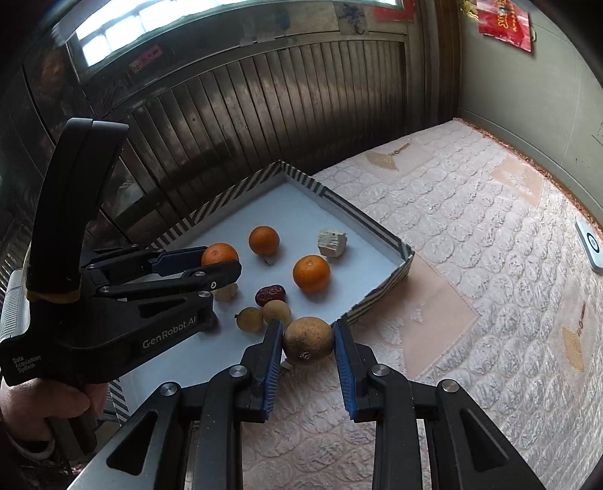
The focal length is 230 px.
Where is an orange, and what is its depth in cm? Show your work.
Position in the image: (311, 271)
Edges: (298, 260), (325, 287)
Apparent size = √((325 − 298)² + (287 − 260)²) = 38 px
Actual size ≈ 3.4 cm
Depth = focal length × actual size / apparent size = 230 × 3.4 / 38 = 20.6 cm
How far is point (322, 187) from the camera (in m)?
0.254
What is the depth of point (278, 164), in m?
0.304
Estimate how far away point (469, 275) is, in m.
0.197
